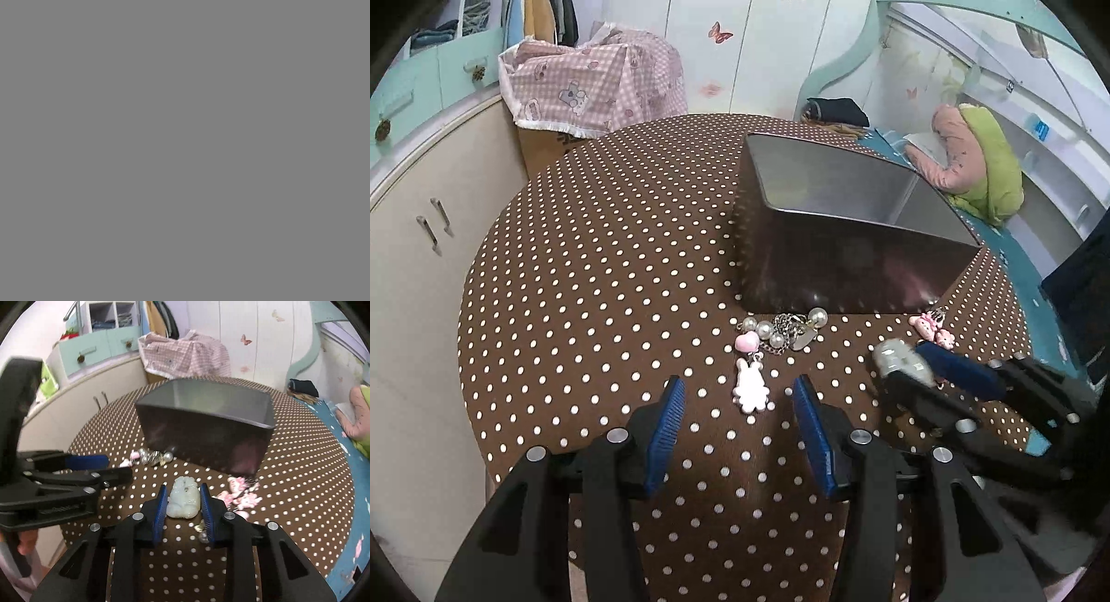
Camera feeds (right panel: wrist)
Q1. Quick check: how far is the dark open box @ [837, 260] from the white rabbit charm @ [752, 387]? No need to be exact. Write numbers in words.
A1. seven centimetres

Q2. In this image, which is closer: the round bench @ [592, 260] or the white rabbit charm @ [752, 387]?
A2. the white rabbit charm

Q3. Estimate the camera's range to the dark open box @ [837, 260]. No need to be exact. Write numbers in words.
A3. thirteen centimetres

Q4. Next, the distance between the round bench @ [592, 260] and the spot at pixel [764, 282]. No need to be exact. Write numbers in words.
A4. twelve centimetres

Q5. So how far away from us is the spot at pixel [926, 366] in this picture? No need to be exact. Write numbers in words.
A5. thirteen centimetres

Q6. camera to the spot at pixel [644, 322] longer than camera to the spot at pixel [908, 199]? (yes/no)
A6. no

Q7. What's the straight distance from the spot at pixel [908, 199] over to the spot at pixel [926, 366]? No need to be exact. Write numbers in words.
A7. fourteen centimetres

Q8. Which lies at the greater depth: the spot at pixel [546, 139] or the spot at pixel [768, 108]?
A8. the spot at pixel [768, 108]

